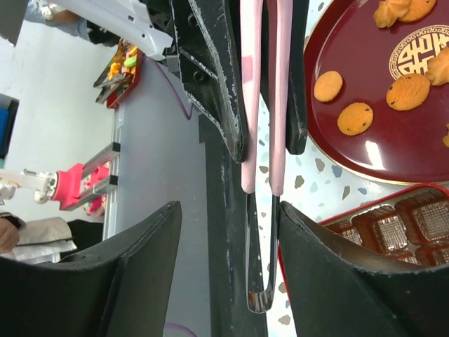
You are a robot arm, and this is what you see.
If the gripper moved left, as seen from its wrist camera, would that carry it toward the gold emblem near (423, 45)?
no
Sweeping sideways from the photo's centre, which direction gets you to the edge without ever passing the round cookie near (356, 119), left or right?
left
Should someone behind the camera, looking the same way, grab the dark red plate near (401, 149) with their left or right hand if they want to reach across their body?
left
